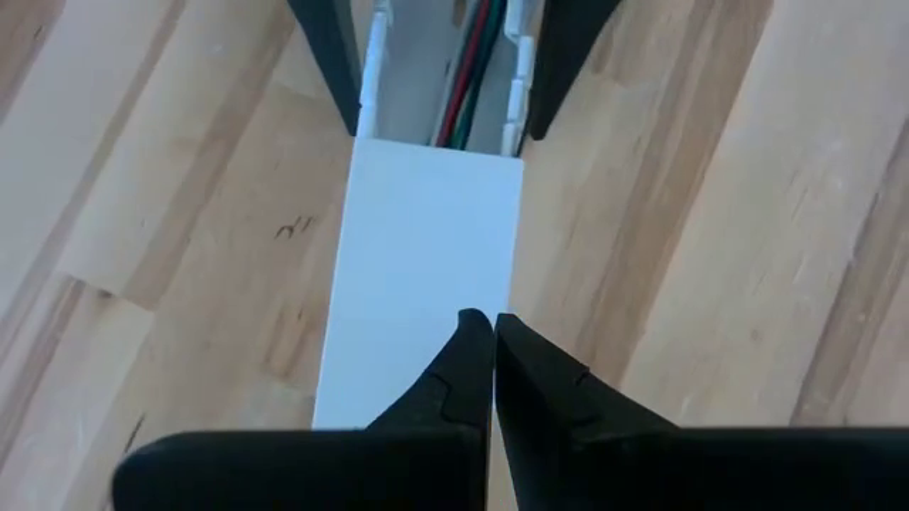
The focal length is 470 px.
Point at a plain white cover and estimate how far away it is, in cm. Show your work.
Position in the image: (433, 198)
Edge pixels: (334, 281), (506, 306)
Span in the image = sqrt((506 - 334)^2 + (306 - 281)^2) = 174 px
Real span ≈ 4.4 cm
Depth = focal length * real span / span in the image = 470 * 4.4 / 174 = 11.9 cm
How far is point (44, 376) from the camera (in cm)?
17.4
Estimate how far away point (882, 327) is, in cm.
18.5
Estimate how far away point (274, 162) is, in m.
0.183
